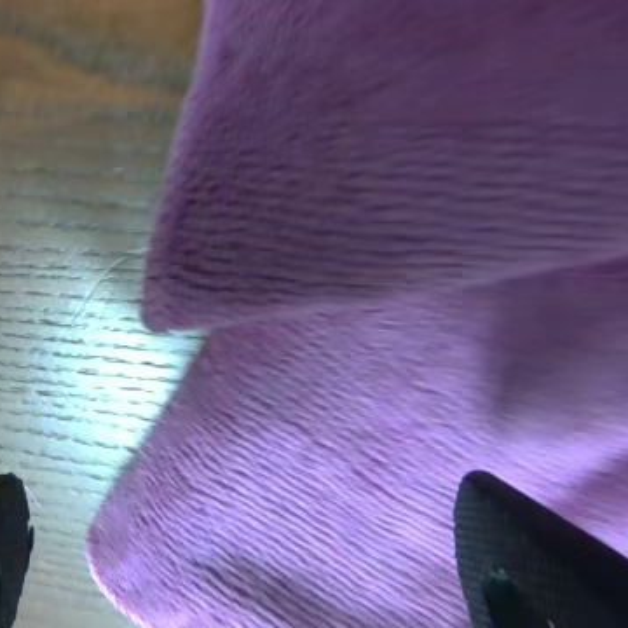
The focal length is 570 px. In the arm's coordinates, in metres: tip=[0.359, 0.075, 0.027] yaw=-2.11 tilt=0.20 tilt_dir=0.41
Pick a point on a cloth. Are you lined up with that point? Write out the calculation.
Cloth: at (473, 253)
Going straight down, the gripper lands at: (261, 411)
Gap right in the picture ≈ 0.042 m
Gap up in the picture ≈ 0.039 m
Picture right, in the arm's axes = (cos(yaw), sin(yaw)) = (cos(-2.11), sin(-2.11)) = (-0.513, -0.858)
Picture up, in the arm's axes = (-sin(yaw), cos(yaw)) = (0.858, -0.513)
Move = gap right * picture right + gap up * picture up = 0.042 * (-0.513, -0.858) + 0.039 * (0.858, -0.513) = (0.012, -0.056) m
Target = tip + move = (0.359, 0.075) + (0.012, -0.056) = (0.371, 0.019) m
Length of the move = sqrt(0.012^2 + (-0.056)^2) = 0.057 m
Lined up (within 0.02 m)? 0.057 >= 0.02, so no
